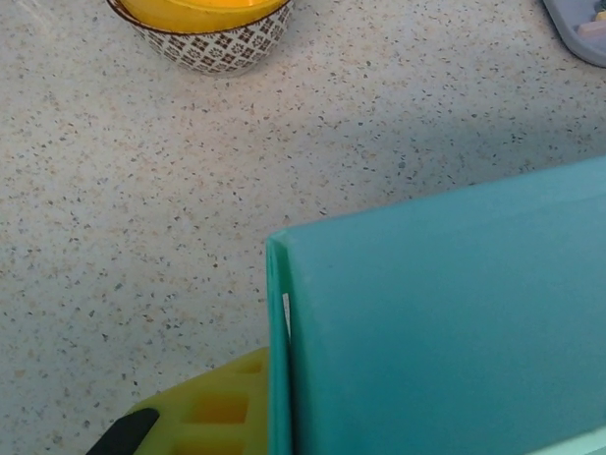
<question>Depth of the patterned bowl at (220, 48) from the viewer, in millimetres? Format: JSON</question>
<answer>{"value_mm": 207}</answer>
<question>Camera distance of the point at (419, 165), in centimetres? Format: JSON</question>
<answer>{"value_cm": 23.5}</answer>
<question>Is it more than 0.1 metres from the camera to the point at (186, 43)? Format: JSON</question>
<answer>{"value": true}</answer>
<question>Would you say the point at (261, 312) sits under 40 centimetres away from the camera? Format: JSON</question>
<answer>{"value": true}</answer>
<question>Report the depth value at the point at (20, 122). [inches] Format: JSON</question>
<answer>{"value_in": 10.0}</answer>
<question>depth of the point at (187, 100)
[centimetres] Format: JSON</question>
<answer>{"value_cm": 25.7}</answer>
